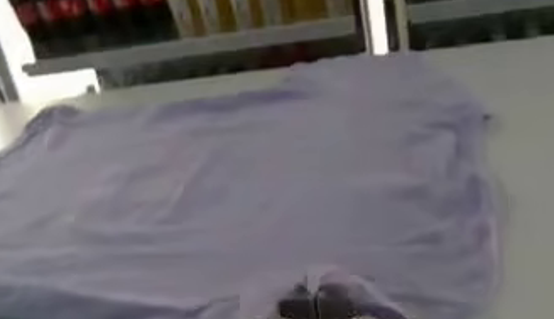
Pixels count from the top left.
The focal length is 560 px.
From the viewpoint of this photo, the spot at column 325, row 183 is 46.5 centimeters away.
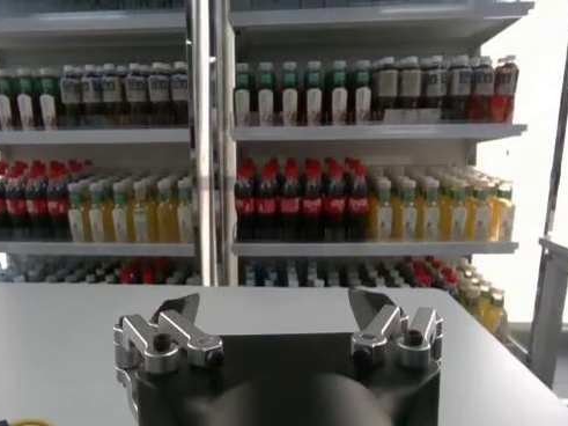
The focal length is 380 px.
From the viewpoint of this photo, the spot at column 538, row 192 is 148.1 centimeters away.
